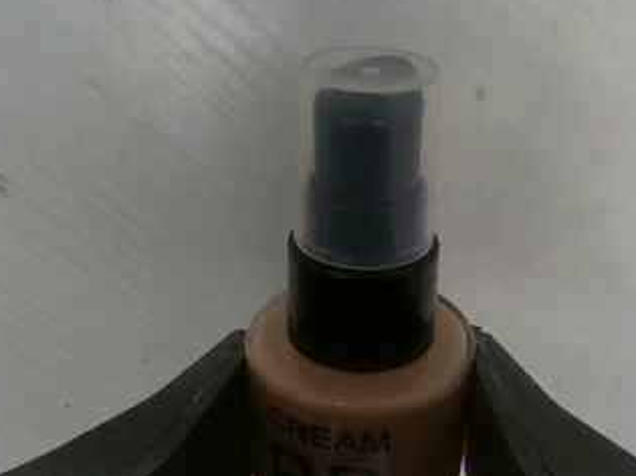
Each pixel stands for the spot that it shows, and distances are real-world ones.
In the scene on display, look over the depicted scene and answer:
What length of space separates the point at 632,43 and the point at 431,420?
8.7cm

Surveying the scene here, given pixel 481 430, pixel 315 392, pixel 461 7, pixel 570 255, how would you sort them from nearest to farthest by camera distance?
pixel 481 430 → pixel 315 392 → pixel 461 7 → pixel 570 255

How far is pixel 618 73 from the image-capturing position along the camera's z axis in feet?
0.503

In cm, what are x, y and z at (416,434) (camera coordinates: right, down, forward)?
(1.5, 2.9, 11.5)

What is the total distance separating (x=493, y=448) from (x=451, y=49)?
3.60 inches

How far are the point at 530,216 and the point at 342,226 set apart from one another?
7.1 centimetres

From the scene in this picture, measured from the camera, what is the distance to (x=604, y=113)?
0.157m

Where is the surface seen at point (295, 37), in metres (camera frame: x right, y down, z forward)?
(-0.004, -0.039, 0.157)

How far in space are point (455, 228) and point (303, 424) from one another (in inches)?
2.79

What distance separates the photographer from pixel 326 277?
4.53 inches

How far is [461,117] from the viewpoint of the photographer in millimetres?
161

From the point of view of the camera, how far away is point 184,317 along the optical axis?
187 mm

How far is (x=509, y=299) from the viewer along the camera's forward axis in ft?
0.584

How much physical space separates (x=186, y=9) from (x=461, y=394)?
9.0 cm

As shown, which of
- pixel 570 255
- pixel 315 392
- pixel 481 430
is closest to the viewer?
pixel 481 430

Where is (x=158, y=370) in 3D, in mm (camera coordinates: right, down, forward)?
(-38, 32, 195)

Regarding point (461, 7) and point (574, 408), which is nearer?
point (461, 7)

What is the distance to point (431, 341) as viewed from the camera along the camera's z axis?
0.124m

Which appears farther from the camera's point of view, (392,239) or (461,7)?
(461,7)

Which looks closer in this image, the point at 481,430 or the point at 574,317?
the point at 481,430

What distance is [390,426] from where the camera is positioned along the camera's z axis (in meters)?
0.114

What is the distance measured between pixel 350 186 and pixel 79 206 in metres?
0.087

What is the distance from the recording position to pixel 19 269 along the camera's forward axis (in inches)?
7.29
